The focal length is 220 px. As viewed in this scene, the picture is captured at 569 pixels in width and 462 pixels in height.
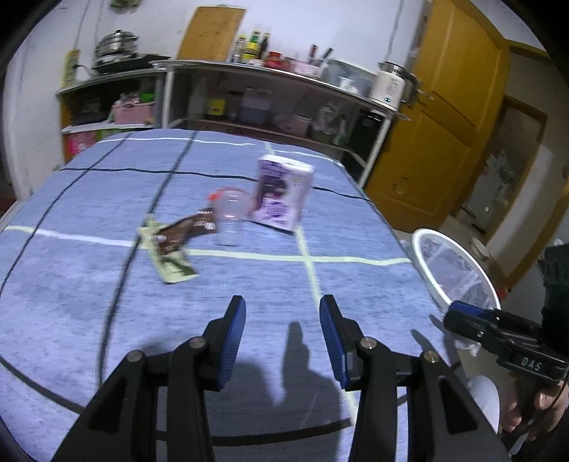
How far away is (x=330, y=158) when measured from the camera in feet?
1.595

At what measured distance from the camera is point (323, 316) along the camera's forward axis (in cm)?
10.9

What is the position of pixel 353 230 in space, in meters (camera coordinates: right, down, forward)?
(0.095, -0.019, 0.277)

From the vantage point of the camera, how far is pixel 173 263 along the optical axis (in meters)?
0.168

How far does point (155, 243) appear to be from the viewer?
150mm

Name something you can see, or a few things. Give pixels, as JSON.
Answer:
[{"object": "blue cloth", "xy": [89, 301]}]

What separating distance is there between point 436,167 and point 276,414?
1.533 metres

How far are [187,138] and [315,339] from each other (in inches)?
17.54

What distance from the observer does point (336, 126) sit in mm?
1099

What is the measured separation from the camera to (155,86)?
643 millimetres

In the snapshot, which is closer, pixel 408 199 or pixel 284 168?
pixel 284 168

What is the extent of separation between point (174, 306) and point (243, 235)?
0.103m

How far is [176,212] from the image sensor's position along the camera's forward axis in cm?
22.0

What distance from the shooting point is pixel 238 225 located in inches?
9.08

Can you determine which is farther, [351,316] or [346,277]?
[346,277]

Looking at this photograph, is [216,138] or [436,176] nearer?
[216,138]

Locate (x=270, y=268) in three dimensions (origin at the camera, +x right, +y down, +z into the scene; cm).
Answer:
(-1.0, 2.2, 19.8)

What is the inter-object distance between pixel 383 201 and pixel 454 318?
128.5cm
